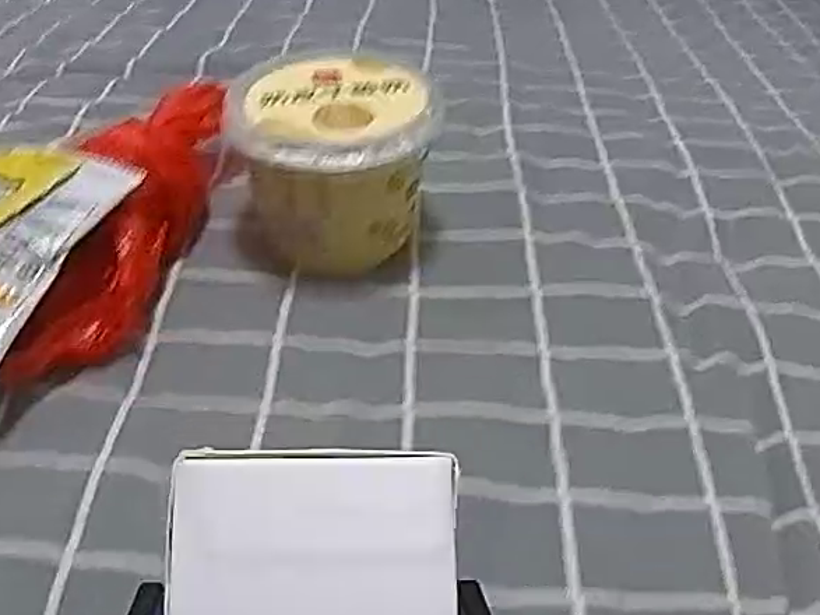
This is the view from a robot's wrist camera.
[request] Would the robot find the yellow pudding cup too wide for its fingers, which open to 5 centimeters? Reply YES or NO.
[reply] YES
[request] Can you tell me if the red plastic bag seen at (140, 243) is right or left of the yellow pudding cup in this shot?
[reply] left
